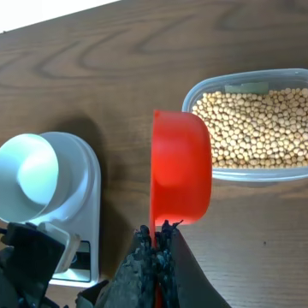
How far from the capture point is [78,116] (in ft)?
1.499

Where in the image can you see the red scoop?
(179, 167)

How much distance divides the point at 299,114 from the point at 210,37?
18.6 cm

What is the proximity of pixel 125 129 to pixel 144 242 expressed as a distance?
1.130 ft

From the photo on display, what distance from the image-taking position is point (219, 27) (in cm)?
41.5

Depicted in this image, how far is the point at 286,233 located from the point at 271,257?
3.4cm

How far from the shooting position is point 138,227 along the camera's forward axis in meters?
0.386

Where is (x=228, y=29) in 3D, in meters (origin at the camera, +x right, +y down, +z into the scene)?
(0.110, -0.184, 0.410)

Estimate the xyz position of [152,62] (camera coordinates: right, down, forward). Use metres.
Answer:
(-0.002, -0.144, 0.436)

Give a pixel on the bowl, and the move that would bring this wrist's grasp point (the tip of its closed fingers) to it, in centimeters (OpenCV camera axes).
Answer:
[24,175], offset (-19.3, -0.3, 31.7)

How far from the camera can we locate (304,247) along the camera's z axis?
0.322 metres

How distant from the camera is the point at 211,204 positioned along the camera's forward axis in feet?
1.191

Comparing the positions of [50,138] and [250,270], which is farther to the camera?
[50,138]

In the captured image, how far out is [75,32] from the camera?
49.8 centimetres

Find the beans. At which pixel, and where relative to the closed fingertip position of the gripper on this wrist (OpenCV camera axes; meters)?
(263,128), offset (0.125, -0.063, 0.217)

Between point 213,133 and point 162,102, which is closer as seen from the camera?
point 213,133

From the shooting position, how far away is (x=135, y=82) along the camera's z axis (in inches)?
17.24

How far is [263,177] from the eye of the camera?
28.9 cm

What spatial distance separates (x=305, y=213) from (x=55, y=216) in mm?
324

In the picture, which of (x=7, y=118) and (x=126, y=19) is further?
(x=7, y=118)
